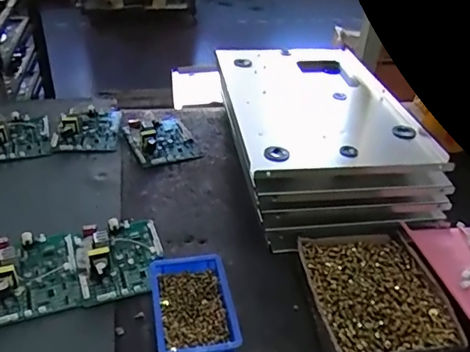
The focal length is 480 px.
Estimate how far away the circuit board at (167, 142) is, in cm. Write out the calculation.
Endpoints: (122, 127), (202, 156)
Real span ≈ 17.4 cm
Span in pixels = sqrt((202 - 122)^2 + (156 - 127)^2) = 85 px
Depth = focal length * real span / span in pixels = 480 * 17.4 / 85 = 98.3 cm
